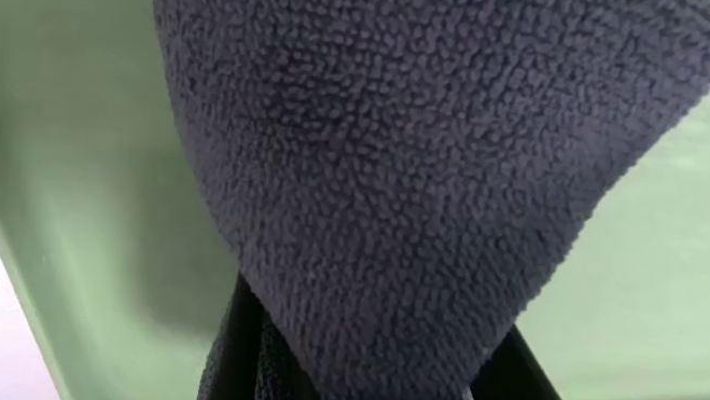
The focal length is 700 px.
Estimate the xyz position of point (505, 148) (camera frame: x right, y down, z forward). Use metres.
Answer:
(0.016, -0.006, 0.078)

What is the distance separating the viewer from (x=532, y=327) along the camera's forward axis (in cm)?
17.1

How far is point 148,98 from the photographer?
0.445 ft

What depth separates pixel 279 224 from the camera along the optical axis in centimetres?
8.6

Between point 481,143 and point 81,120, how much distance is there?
0.091 meters

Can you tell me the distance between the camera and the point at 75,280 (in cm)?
15.5

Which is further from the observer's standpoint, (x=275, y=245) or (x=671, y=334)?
(x=671, y=334)

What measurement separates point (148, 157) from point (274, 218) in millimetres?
66

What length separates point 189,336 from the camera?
16.7cm

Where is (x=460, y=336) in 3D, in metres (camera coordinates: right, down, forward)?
(0.013, 0.017, 0.085)

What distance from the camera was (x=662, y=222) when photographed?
159 millimetres

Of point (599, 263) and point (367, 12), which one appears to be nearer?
point (367, 12)

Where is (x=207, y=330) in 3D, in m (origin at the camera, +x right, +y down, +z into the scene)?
(-0.036, 0.032, 0.167)

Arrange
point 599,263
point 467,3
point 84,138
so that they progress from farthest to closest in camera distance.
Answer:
point 599,263 → point 84,138 → point 467,3

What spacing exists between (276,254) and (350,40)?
0.028m

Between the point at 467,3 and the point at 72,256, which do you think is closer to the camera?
the point at 467,3

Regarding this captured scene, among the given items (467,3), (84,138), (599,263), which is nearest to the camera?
(467,3)

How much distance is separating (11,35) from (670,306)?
6.19 inches

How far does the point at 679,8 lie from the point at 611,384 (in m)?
0.132

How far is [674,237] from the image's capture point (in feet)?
0.528

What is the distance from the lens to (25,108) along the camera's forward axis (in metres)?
0.134

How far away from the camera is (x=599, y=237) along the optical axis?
0.524 ft

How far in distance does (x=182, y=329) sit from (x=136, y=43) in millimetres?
71
